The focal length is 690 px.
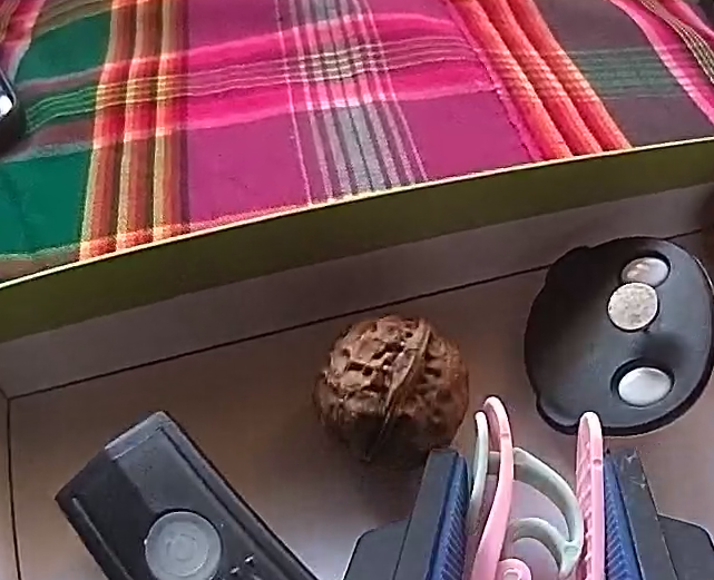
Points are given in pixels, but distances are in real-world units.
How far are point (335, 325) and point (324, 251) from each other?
0.074 feet

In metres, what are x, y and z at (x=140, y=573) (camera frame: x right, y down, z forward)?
(-0.037, 0.044, 0.101)

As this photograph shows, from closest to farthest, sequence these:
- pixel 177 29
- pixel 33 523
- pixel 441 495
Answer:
pixel 441 495 < pixel 33 523 < pixel 177 29

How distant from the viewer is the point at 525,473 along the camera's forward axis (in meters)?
0.114

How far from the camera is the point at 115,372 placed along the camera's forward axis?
14.6 cm

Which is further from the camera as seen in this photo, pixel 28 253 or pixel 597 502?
pixel 28 253

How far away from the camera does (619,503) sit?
9.3 centimetres

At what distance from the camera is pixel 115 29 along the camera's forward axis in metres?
0.234

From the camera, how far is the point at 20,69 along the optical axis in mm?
224

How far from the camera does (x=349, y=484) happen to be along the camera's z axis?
13.2cm

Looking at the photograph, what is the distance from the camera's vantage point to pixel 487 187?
136 mm

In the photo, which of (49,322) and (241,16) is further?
(241,16)

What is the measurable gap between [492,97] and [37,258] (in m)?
0.143

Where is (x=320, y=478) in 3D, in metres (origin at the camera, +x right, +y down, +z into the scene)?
(-0.008, 0.037, 0.133)

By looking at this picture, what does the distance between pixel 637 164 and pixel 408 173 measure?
0.215 ft

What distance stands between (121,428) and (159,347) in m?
0.019

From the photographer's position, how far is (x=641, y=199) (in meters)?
0.149
